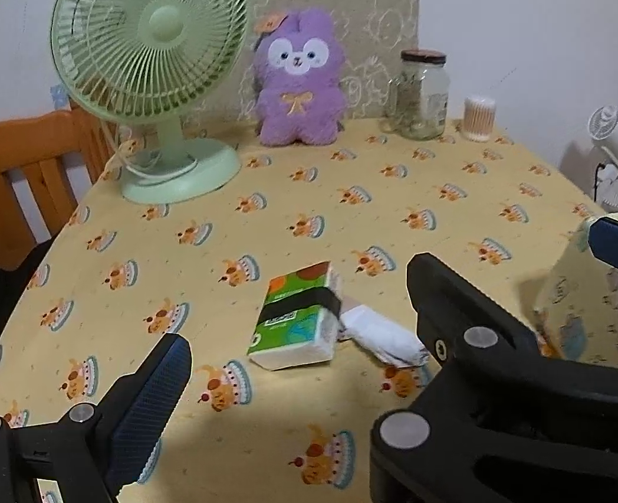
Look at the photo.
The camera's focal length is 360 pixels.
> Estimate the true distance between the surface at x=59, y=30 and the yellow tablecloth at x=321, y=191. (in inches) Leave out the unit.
13.5
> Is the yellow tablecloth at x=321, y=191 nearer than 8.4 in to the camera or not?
nope
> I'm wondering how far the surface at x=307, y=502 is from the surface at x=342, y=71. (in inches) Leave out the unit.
24.6
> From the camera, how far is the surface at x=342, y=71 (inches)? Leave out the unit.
23.2
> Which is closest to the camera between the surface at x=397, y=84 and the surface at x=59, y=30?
surface at x=59, y=30
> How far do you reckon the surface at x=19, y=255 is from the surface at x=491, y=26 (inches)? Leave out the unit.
46.2
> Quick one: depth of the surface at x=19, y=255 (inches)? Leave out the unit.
27.1
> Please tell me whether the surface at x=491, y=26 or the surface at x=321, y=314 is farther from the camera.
surface at x=491, y=26
